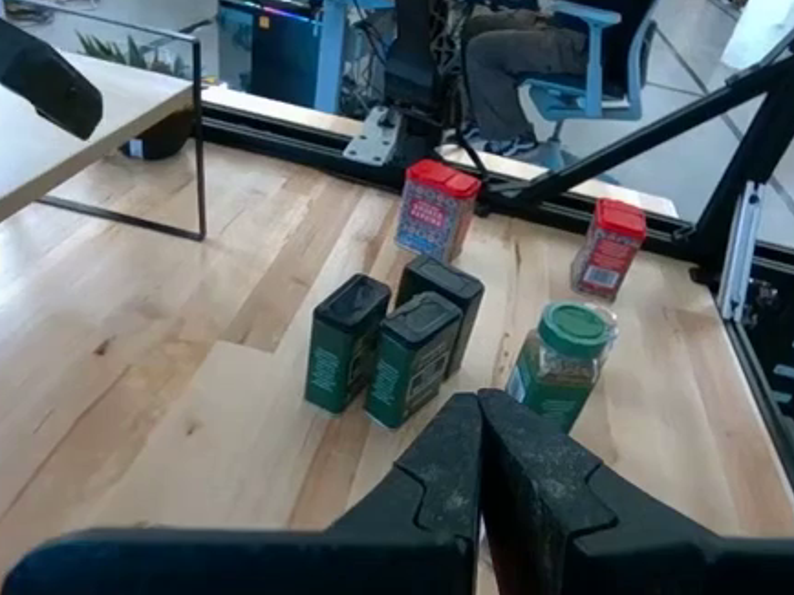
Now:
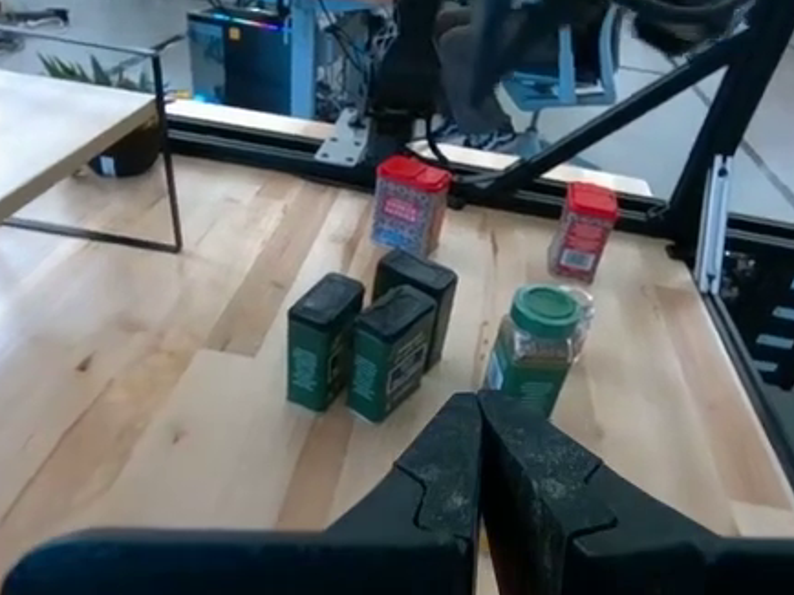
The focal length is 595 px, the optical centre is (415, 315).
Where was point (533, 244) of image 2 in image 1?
[556, 257]
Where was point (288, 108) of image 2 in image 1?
[311, 101]
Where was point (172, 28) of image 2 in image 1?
[201, 12]
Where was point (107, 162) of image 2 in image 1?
[135, 144]
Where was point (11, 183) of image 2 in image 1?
[47, 162]
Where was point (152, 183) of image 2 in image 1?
[179, 169]
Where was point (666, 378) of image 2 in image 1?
[685, 403]
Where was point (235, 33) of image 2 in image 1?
[264, 22]
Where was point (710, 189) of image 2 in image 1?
[740, 215]
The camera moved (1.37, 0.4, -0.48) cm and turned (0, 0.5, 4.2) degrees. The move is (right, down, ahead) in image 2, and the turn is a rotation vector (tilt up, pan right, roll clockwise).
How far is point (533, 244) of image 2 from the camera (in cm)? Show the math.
In image 1: (556, 257)
Lens distortion: small
Corrected for the turn = (556, 257) rotated by (0, -0.5, -4.2) degrees = (546, 247)
Parallax in x = 546 - 533 = 13 px
Pixels from centre = 546 - 415 = 131 px
Depth = (focal length * move right - pixels from centre * move ahead) / parallax = (595 * 1.37 - 131 * (-0.48)) / 13 = (815.15 - (-62.88)) / 13 = 878.03 / 13 = 67.5 cm
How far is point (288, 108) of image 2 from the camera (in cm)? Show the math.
In image 1: (311, 101)
Lens distortion: small
Corrected for the turn = (311, 101) rotated by (0, -0.5, -4.2) degrees = (290, 109)
Parallax in x = 290 - 288 = 2 px, too small to triangulate
Depth: about 241.6 cm
